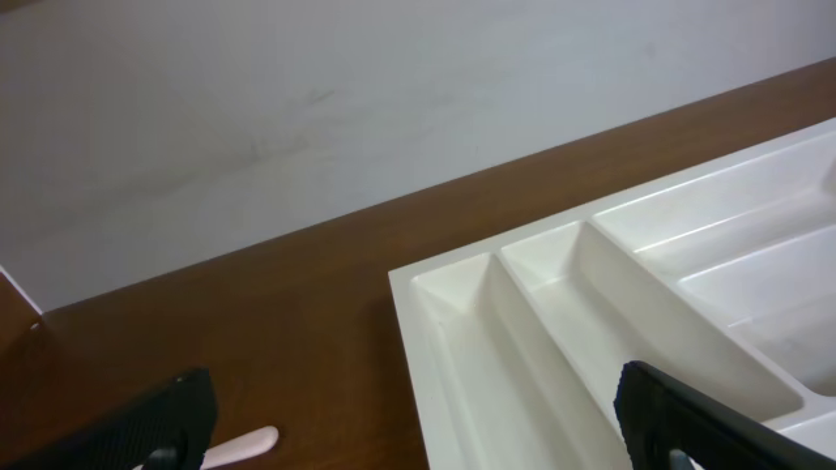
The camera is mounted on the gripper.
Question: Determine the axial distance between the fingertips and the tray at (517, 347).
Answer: 0.18 m

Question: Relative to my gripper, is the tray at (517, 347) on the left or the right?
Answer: Right

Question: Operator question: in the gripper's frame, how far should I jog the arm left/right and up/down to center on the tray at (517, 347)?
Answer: Right: 0.08 m, then down: 0.15 m

